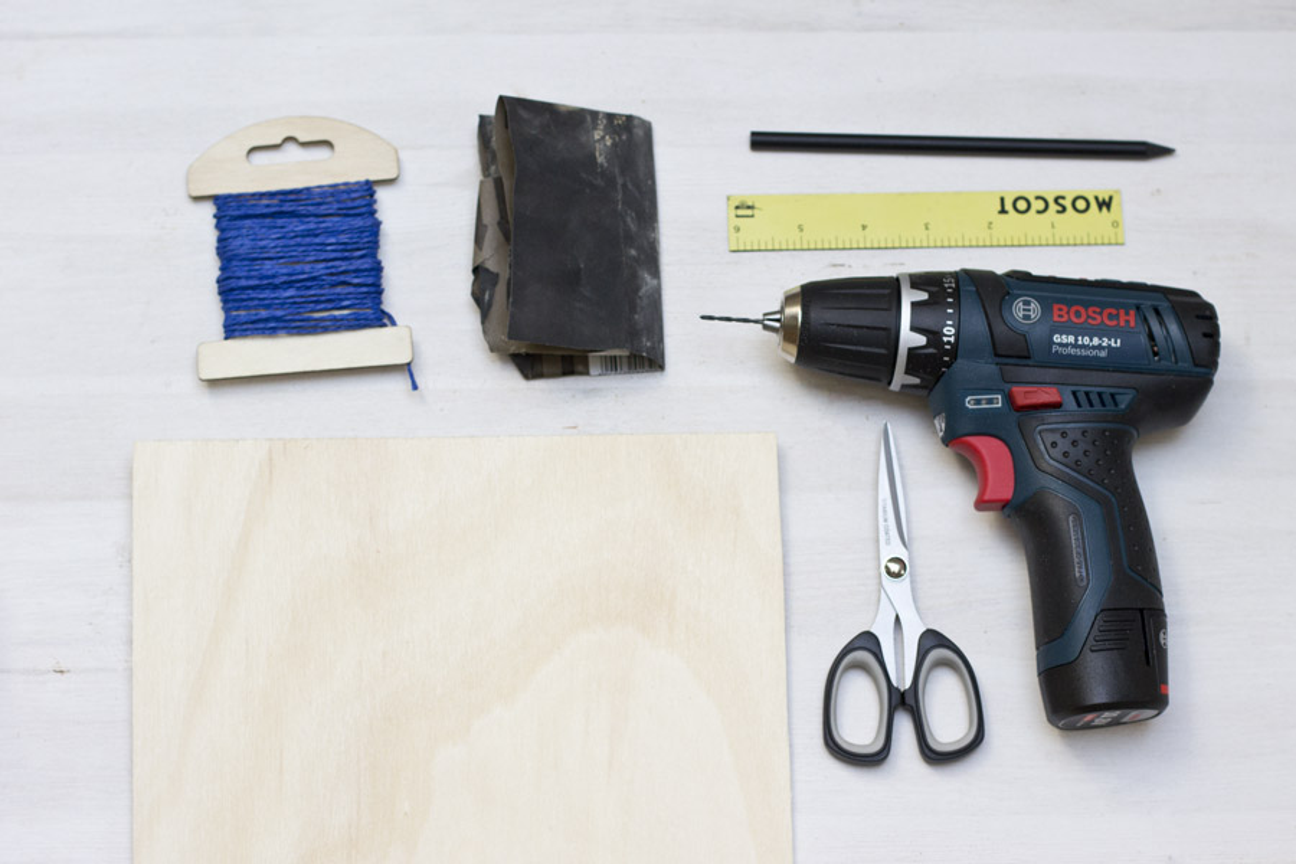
Q1. Give me the depth of the black pencil. (Unit: mm) No need to be exact.
A1. 659 mm.

Q2. camera to the scissors distance pls
(Unit: mm) No need to be exact.
A2. 603 mm.

Q3. please estimate depth for the wooden spool
(Unit: mm) No need to be exact.
A3. 638 mm.

Q4. camera to the cordless drill at 1038,438 distance pls
(Unit: mm) No need to be exact.
A4. 598 mm.

